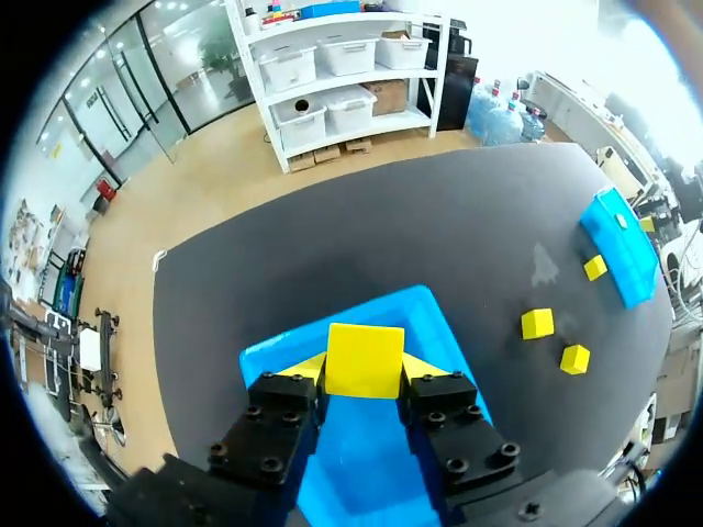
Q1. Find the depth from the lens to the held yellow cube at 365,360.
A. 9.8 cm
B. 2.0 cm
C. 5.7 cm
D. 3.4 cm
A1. A.

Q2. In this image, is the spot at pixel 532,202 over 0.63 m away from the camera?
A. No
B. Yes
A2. A.

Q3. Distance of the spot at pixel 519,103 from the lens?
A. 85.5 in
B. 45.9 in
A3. B.

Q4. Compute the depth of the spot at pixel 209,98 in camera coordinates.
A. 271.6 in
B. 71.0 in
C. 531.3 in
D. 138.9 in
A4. B.

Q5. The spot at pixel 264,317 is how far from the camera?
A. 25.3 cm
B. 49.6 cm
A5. A.

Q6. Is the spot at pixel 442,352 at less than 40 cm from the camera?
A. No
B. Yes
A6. B.

